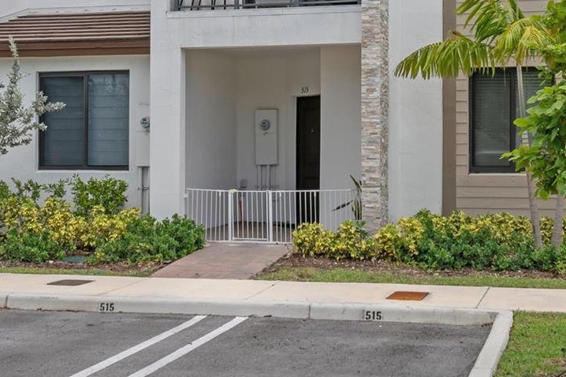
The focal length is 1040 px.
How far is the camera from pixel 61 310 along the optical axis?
12.0 m

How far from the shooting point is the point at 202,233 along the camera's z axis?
1600 cm

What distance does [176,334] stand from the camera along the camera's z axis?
10564 mm

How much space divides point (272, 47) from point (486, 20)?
12.2 feet

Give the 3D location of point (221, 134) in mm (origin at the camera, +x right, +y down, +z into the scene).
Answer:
(-1106, -964, 18574)

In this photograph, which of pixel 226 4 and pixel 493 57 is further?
pixel 226 4

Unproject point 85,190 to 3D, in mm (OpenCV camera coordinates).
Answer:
(-3264, 35, 17150)

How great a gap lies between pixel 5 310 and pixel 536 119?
692cm

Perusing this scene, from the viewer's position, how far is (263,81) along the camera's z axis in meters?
19.5

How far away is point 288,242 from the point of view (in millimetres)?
16712

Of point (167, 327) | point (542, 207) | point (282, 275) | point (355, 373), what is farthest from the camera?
point (542, 207)

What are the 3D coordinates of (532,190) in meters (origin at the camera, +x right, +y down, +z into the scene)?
(3.45, 0.02, 14.72)

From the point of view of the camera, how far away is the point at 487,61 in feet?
49.0

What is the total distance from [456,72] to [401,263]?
296cm

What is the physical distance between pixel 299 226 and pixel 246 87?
4655 millimetres

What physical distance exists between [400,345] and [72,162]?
377 inches

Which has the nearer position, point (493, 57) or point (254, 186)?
point (493, 57)

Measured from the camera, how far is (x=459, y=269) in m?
14.0

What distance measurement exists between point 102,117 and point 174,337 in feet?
26.9

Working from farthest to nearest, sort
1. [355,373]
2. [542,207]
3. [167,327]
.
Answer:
[542,207], [167,327], [355,373]

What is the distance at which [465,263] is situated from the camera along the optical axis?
14.1 metres

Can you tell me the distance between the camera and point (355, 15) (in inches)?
621

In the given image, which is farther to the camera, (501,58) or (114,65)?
(114,65)
